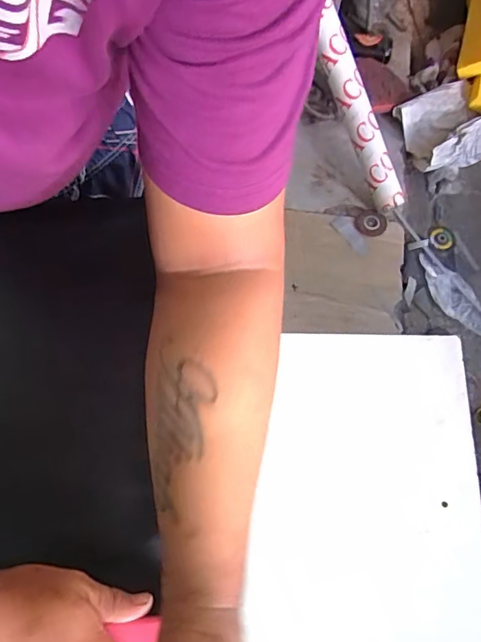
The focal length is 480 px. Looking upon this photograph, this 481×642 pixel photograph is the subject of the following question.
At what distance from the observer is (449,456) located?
21.84 inches

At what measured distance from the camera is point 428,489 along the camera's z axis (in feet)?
1.817

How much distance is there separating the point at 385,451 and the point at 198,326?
375 millimetres

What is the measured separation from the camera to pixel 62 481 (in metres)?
0.498

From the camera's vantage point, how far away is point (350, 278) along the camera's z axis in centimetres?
144.2

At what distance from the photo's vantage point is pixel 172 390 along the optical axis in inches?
12.67

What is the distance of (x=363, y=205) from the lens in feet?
5.231

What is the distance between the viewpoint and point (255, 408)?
1.055ft

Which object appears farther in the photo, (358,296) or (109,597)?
(358,296)

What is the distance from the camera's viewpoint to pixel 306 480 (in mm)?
619

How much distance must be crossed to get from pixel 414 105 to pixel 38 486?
1714mm

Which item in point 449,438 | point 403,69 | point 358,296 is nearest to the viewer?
point 449,438

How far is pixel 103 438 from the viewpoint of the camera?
20.70 inches

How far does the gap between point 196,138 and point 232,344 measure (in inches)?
4.99

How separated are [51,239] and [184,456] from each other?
1.280 ft

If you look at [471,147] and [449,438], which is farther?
[471,147]

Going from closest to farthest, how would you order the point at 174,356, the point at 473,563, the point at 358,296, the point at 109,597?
the point at 174,356, the point at 109,597, the point at 473,563, the point at 358,296

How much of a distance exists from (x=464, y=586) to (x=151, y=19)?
0.572 metres

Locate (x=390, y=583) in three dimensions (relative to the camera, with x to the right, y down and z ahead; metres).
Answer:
(0.166, 0.290, 0.524)

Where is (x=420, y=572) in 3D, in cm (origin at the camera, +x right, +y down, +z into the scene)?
(19.7, 27.5, 51.7)

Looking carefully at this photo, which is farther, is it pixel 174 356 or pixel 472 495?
pixel 472 495

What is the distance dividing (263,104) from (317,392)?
1.509ft

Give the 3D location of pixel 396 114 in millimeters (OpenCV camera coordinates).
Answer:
(546, -724, 1722)
